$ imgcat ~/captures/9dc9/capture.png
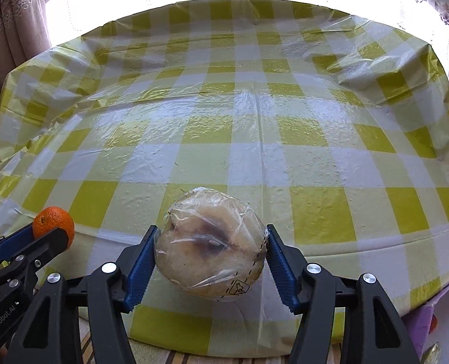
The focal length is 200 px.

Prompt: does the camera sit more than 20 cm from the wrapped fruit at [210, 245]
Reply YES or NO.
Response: NO

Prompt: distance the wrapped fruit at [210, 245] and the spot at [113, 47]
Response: about 59.4 cm

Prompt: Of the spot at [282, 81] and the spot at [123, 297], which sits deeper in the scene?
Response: the spot at [282, 81]

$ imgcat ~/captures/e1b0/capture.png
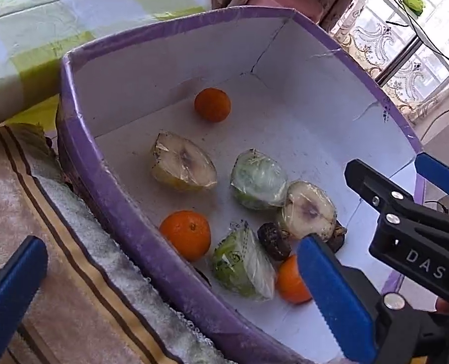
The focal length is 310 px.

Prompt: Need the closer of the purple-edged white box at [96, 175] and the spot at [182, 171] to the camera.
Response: the purple-edged white box at [96, 175]

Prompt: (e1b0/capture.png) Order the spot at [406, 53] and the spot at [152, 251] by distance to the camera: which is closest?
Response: the spot at [152, 251]

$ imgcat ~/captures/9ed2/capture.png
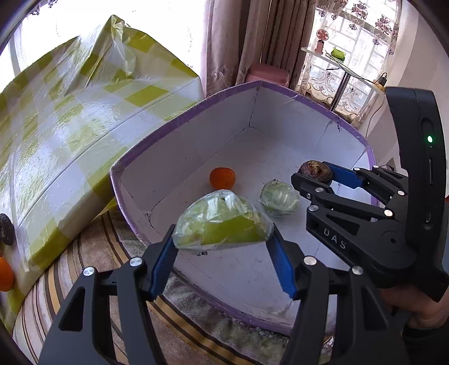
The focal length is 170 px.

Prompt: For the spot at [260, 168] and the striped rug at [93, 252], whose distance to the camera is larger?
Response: the spot at [260, 168]

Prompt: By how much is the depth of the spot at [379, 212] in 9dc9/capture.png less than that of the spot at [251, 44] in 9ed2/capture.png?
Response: 61.9 cm

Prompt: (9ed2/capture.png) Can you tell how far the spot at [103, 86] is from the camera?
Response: about 25.3 cm

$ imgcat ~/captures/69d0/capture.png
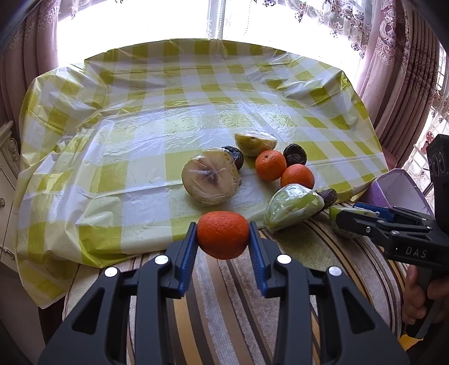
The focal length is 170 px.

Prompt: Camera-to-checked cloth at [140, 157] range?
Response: about 23.7 cm

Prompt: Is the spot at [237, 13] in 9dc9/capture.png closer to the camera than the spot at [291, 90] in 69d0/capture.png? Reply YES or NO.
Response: YES

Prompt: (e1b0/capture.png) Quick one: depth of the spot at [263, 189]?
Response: about 28.2 cm

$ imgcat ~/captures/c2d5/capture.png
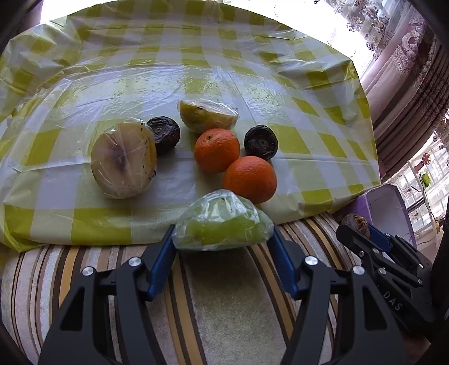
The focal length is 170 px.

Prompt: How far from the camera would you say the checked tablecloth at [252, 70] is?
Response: about 34.8 cm

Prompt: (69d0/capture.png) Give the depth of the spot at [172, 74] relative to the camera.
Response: about 46.9 cm

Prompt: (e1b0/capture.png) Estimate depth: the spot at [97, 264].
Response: about 12.7 cm

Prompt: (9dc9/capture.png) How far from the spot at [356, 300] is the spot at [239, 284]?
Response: about 5.7 cm

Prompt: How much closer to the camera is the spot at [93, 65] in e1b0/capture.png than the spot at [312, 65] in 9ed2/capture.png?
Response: 101.9 cm

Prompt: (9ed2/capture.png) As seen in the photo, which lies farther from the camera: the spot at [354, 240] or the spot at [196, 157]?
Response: the spot at [196, 157]

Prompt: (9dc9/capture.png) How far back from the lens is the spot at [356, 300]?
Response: about 5.8 cm

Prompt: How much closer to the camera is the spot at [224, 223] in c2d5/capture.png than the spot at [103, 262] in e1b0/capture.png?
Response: 4.4 cm

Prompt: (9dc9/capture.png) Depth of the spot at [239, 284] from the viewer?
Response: about 9.0 cm

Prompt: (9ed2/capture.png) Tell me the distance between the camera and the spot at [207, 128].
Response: about 24.9 cm

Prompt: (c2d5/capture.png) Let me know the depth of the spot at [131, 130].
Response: about 11.2 cm

